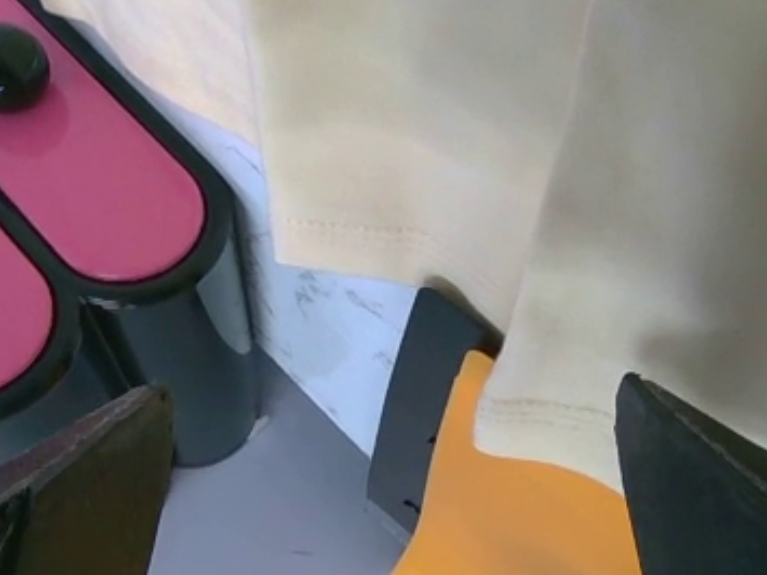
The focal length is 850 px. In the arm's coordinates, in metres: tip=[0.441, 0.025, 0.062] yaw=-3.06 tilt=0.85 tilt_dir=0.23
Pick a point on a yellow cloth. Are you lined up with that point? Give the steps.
Yellow cloth: at (683, 61)
Going straight down, the gripper lands at: (508, 301)
Gap right in the picture ≈ 0.011 m
Gap up in the picture ≈ 0.056 m
Picture right, in the arm's axes = (cos(yaw), sin(yaw)) = (cos(-3.06), sin(-3.06)) = (-0.997, -0.082)
Picture up, in the arm's axes = (-sin(yaw), cos(yaw)) = (0.082, -0.997)
Move = gap right × picture right + gap up × picture up = 0.011 × (-0.997, -0.082) + 0.056 × (0.082, -0.997) = (-0.006, -0.057) m
Target = tip + move = (0.441, 0.025) + (-0.006, -0.057) = (0.435, -0.032) m
Distance to move = √((-0.006)² + (-0.057)²) = 0.057 m
Lined up (within 0.02 m)? 0.057 ≥ 0.02, so no
